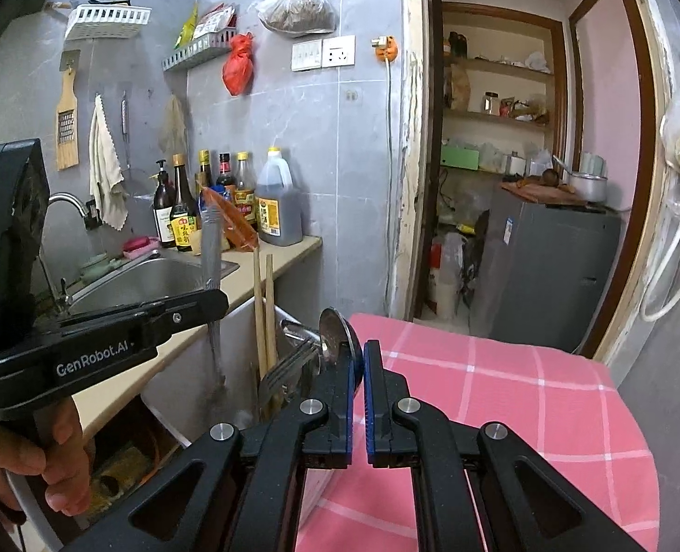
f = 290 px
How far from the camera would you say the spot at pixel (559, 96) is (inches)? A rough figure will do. 43in
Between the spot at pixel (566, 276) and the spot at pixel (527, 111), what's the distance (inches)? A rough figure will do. 47in
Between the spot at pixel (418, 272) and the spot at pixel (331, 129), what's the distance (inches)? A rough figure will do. 19in
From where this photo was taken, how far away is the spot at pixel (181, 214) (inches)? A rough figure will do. 26in
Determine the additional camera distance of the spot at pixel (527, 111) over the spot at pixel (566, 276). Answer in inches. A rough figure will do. 18in
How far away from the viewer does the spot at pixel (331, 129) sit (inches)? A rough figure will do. 25in
